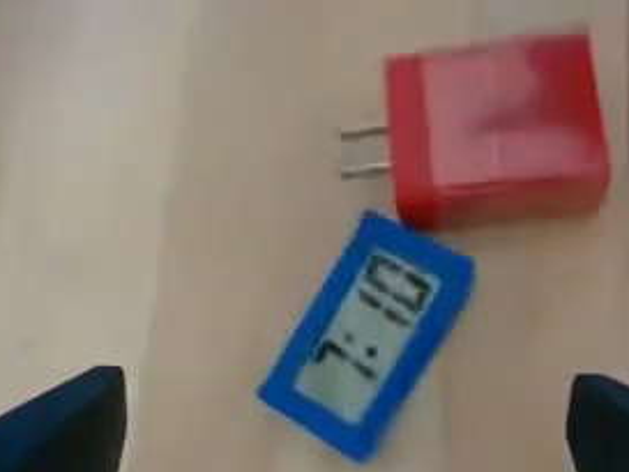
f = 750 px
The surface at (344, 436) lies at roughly 19.6 cm from the camera.
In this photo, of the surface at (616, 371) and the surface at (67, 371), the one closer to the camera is the surface at (616, 371).
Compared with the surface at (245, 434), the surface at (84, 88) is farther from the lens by 5.2 cm.
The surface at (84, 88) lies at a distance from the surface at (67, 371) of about 10.2 cm.
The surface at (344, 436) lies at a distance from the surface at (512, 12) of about 13.8 cm.
